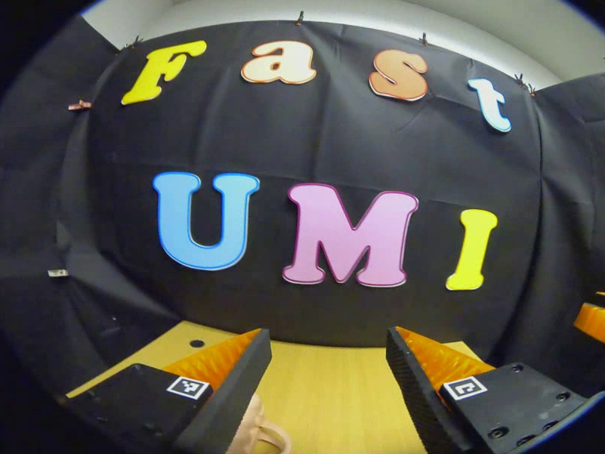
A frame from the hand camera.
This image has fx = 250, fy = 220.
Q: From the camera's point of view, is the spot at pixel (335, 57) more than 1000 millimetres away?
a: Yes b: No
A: b
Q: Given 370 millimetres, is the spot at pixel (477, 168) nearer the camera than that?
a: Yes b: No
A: b
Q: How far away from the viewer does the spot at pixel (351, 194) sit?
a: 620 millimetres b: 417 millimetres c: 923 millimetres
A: a
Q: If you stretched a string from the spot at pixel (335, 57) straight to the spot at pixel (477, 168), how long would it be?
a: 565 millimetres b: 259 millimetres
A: a
